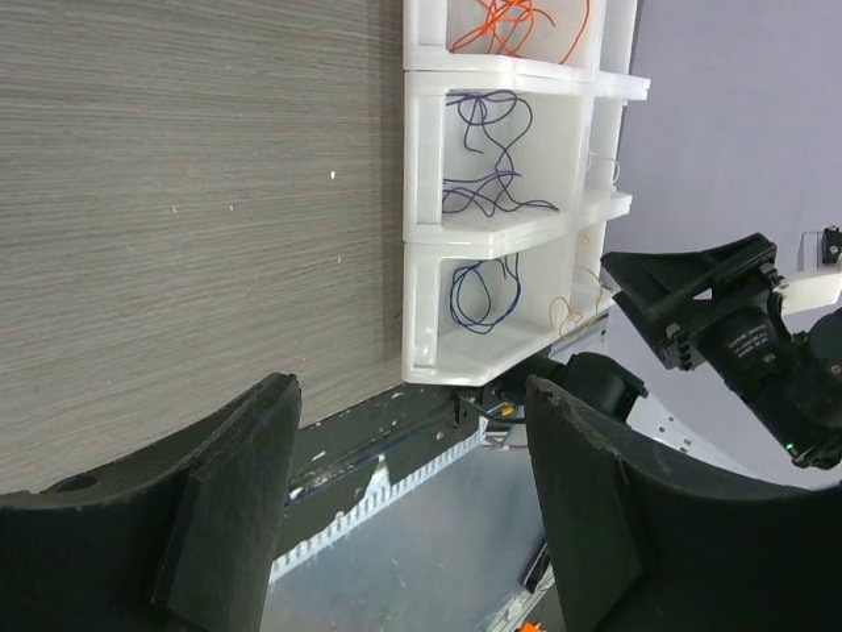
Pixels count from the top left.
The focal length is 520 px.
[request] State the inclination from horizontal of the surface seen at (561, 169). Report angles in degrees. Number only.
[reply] 81
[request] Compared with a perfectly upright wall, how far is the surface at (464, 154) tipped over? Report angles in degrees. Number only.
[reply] 89
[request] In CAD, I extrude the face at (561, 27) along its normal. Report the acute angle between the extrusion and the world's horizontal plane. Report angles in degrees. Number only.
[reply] 4
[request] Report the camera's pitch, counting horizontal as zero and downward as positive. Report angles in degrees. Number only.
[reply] 38
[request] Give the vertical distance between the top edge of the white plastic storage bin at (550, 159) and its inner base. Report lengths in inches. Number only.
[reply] 2.9
